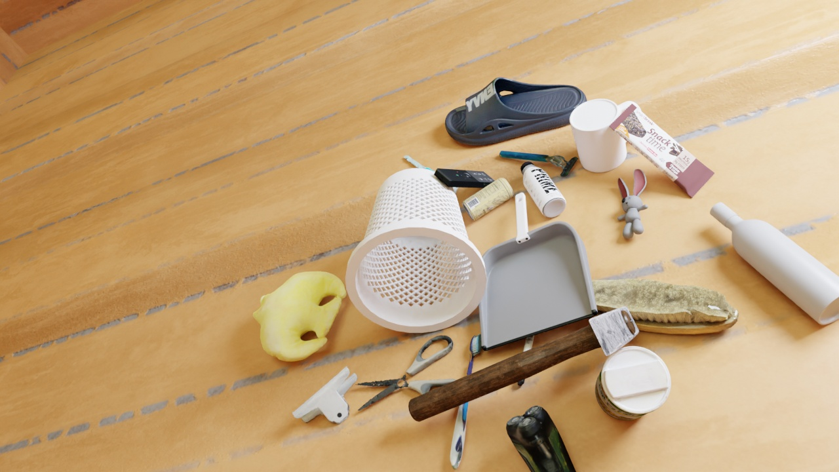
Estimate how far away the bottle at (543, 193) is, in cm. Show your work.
Edge pixels: (523, 162), (559, 214)
Actual span across the line of sight ≈ 10.2 cm
Span in pixels = √((559 - 523)² + (214 - 162)²) = 63 px
Focal length ≈ 600 px
Depth = focal length · actual span / span in pixels = 600 · 10.2 / 63 = 97.1 cm
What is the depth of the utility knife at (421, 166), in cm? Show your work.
Edge pixels: (404, 156), (457, 190)
Actual span across the line of sight ≈ 11.9 cm
Span in pixels = √((457 - 404)² + (190 - 156)²) = 63 px
Depth = focal length · actual span / span in pixels = 600 · 11.9 / 63 = 113.3 cm
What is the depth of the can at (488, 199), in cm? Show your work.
Edge pixels: (467, 212), (510, 184)
Actual span across the line of sight ≈ 8.5 cm
Span in pixels = √((510 - 467)² + (212 - 184)²) = 51 px
Depth = focal length · actual span / span in pixels = 600 · 8.5 / 51 = 100.0 cm
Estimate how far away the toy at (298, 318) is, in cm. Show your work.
Edge pixels: (253, 313), (338, 313)
Actual span across the line of sight ≈ 13.9 cm
Span in pixels = 338 - 253 = 85 px
Depth = focal length · actual span / span in pixels = 600 · 13.9 / 85 = 98.1 cm
